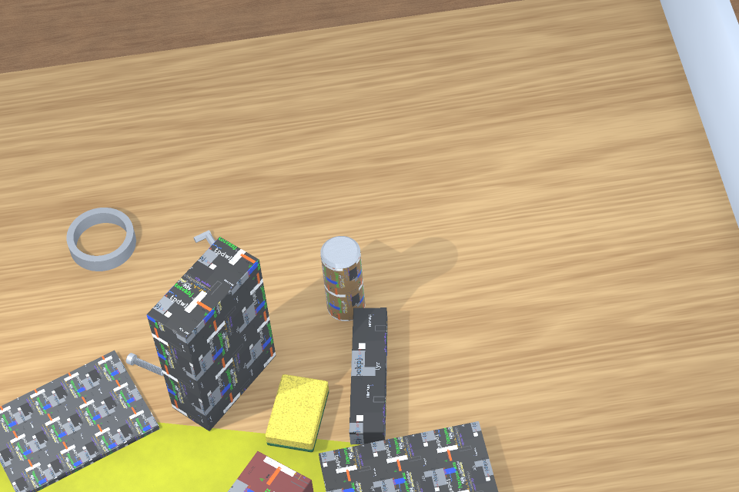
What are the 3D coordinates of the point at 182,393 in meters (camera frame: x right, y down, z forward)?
(-0.243, 0.191, 2.184)

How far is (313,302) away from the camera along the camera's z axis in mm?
2338

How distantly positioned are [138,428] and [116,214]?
353 millimetres

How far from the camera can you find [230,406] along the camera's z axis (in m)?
2.240

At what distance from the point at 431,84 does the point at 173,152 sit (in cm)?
40.4

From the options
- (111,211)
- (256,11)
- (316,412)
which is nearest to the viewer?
(316,412)

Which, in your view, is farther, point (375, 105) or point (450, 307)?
point (375, 105)

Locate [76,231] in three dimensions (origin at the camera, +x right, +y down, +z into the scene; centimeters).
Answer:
(-41.9, -2.1, 240.9)

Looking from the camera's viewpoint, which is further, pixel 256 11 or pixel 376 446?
pixel 256 11

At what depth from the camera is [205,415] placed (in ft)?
7.183

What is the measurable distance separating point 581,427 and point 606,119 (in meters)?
0.530

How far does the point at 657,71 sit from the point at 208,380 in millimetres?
878

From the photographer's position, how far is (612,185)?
2433 mm

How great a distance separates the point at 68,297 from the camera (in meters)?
2.364

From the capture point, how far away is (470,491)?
213.0 cm

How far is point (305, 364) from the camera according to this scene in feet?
7.476

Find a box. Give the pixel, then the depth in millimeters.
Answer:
(213,333), 2095 millimeters

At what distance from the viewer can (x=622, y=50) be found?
2.586 metres
